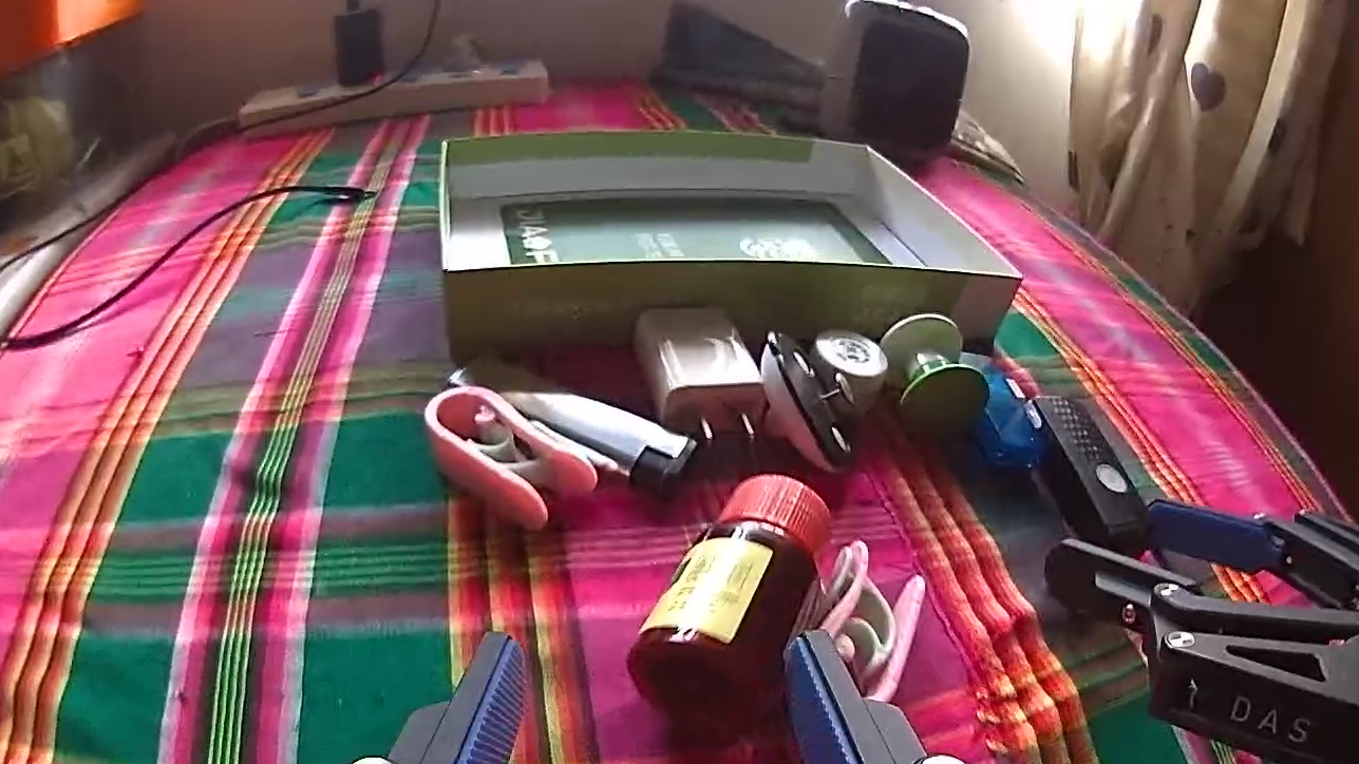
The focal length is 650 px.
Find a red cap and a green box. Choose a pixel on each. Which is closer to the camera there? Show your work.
Red cap: pixel (780, 502), depth ≈ 14.6 cm
Green box: pixel (569, 236), depth ≈ 28.0 cm
Depths: 14.6 < 28.0
Closer: red cap
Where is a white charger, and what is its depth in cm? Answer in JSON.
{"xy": [698, 365], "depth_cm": 19.4}
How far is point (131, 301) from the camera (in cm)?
23.0
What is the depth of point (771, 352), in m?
0.182
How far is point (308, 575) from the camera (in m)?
0.151
